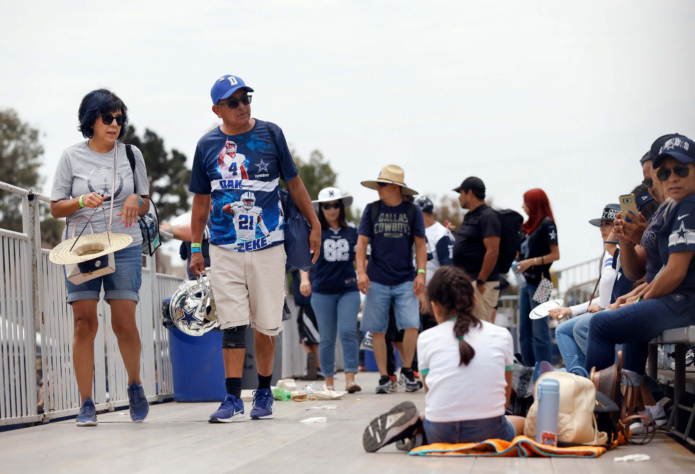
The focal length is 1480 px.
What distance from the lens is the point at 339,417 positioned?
1072 cm

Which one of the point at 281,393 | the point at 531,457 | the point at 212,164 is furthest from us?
the point at 281,393

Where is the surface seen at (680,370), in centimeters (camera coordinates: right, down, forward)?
(184, 74, 820)

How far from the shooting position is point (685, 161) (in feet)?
25.9

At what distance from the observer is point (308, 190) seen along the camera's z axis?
260 feet

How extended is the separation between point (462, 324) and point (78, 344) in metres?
3.79

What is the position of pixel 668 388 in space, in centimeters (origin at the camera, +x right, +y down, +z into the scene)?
(227, 107, 1045)

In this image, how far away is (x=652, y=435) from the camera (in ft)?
25.0

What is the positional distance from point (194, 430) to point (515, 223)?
812cm

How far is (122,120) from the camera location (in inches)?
422

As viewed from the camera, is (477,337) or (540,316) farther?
(540,316)

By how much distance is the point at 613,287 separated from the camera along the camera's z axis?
10.9 meters

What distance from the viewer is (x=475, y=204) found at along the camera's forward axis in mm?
16484

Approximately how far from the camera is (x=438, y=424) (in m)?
7.13

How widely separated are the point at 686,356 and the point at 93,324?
4093 millimetres

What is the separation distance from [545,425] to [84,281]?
3832 millimetres

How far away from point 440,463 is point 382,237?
31.6ft

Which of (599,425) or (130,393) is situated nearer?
(599,425)

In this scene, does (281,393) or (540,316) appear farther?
(281,393)

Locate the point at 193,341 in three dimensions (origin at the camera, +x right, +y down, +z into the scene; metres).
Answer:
(-1.49, 1.01, 14.36)

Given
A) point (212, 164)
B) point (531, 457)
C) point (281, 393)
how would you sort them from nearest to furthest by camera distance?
point (531, 457) < point (212, 164) < point (281, 393)

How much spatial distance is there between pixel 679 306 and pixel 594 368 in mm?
722

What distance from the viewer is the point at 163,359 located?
1511cm
